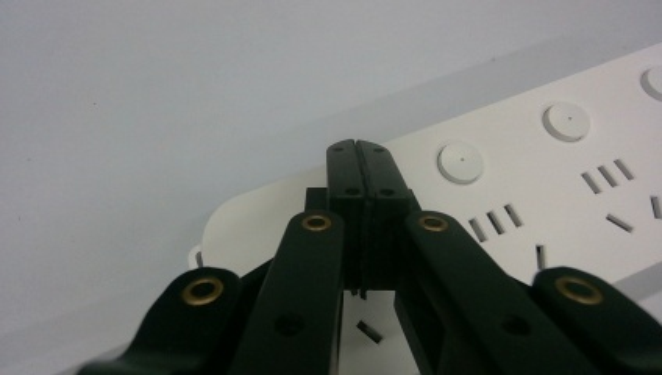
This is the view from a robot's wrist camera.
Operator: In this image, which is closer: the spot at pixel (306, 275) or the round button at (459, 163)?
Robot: spot at pixel (306, 275)
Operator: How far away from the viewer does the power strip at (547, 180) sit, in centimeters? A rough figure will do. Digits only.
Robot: 11
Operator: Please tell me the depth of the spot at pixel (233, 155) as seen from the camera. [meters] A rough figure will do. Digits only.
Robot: 0.15
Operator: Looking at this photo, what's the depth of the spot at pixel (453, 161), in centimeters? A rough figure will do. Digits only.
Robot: 11
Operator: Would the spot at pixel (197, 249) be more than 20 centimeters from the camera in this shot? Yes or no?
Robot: No.
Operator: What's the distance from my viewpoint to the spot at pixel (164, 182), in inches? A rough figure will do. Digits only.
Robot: 6
